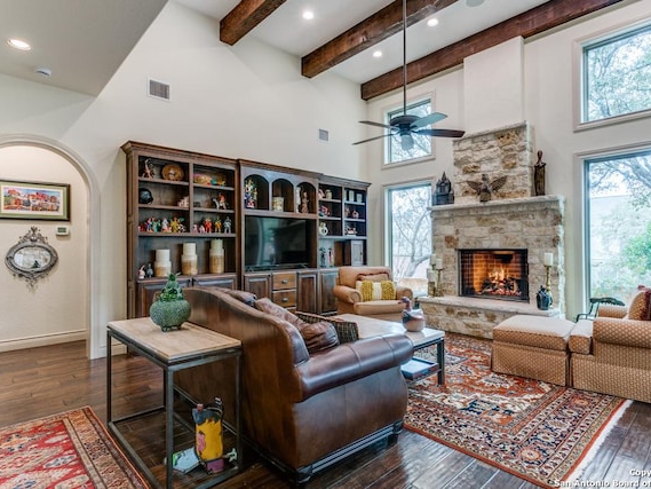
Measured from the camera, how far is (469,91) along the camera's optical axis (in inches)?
241

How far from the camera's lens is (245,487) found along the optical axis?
6.83 ft

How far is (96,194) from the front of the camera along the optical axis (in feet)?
15.5

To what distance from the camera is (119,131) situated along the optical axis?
490cm

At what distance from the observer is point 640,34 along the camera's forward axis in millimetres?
4756

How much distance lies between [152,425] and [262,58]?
5.75 m

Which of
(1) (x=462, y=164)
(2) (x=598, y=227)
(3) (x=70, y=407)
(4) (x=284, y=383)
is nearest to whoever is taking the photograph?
(4) (x=284, y=383)

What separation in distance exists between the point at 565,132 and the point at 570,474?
15.9ft

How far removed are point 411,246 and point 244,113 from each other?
3.96 m

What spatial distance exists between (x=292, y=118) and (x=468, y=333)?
470 cm

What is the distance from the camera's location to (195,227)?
5373 mm

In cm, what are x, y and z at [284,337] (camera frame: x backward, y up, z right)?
(-194, -48, -21)

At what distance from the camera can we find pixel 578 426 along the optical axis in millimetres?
2639

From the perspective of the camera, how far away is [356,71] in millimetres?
7415

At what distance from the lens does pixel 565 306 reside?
209 inches

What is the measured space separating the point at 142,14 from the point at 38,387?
3.47 m

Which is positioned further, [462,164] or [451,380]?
[462,164]

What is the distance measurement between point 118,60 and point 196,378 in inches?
125

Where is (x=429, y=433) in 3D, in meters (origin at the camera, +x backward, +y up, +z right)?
(-2.59, -1.33, 0.73)

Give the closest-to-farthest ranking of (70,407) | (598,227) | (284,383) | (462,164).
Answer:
(284,383) → (70,407) → (598,227) → (462,164)

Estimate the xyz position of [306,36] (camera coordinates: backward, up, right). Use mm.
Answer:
(-6210, 3480, -318)

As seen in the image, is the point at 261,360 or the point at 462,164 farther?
the point at 462,164
